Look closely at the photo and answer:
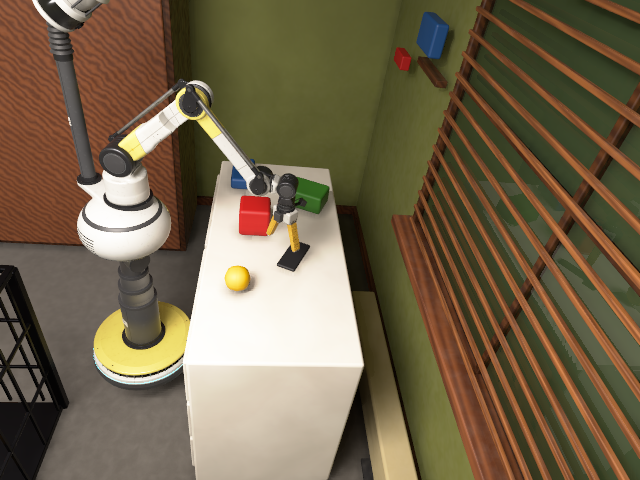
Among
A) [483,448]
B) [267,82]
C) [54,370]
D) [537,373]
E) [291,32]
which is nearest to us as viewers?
[537,373]

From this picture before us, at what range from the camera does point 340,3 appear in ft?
8.898

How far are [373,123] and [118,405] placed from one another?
234.8cm

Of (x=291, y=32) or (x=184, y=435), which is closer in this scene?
(x=184, y=435)

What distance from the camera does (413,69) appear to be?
2.446m

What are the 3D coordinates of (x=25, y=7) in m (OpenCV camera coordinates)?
(-1.340, -1.058, 2.067)

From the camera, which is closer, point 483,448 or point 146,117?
point 483,448

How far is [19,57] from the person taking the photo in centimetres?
219.9

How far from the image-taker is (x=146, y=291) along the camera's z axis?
1.962m

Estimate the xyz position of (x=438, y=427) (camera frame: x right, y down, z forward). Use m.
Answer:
(0.491, 0.778, 1.884)

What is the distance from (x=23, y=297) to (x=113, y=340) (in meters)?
0.556

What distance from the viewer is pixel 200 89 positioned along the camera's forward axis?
1.423 meters

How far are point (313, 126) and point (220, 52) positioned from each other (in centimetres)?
77.5

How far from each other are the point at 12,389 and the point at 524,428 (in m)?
2.246

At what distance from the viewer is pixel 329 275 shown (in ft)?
5.975

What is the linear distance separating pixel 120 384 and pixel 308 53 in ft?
7.147

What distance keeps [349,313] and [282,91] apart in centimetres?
187.9

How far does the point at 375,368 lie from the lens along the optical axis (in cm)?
227.8

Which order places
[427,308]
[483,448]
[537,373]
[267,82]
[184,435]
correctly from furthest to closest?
[267,82], [184,435], [427,308], [483,448], [537,373]

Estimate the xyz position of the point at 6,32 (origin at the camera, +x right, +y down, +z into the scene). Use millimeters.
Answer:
(-1467, -971, 2126)

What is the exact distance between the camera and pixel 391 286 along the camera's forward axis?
262.4 centimetres

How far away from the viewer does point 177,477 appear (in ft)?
6.451

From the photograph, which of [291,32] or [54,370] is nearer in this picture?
[54,370]
